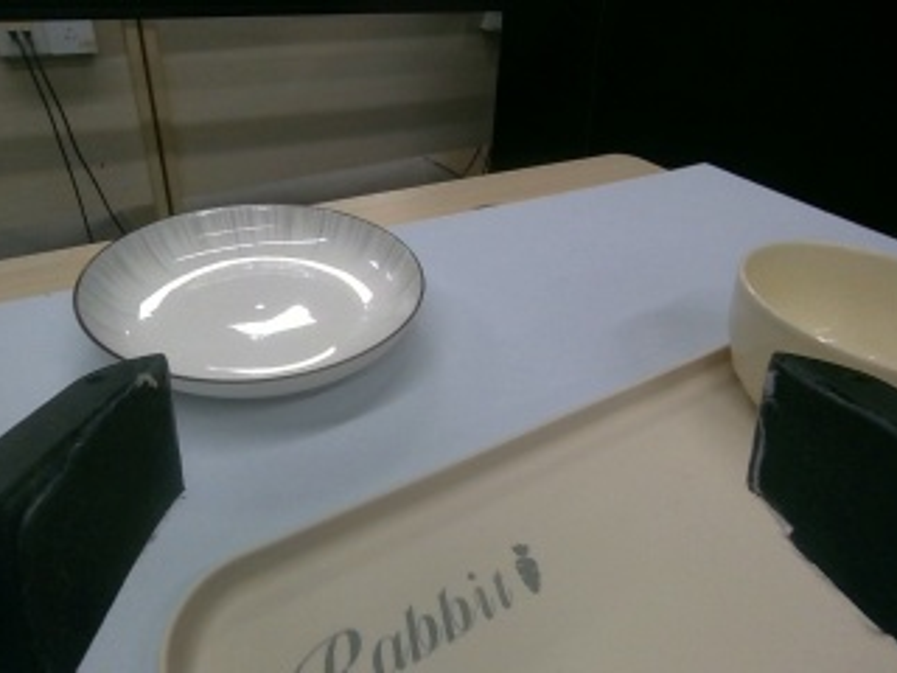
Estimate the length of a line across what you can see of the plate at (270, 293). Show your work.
Physical size ≈ 17.4 cm
Edges: (74, 301), (421, 301)
Size in the image = 421 - 74 = 347 px
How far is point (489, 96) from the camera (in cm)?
173.1
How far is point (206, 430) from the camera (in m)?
0.28
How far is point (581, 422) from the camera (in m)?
0.28
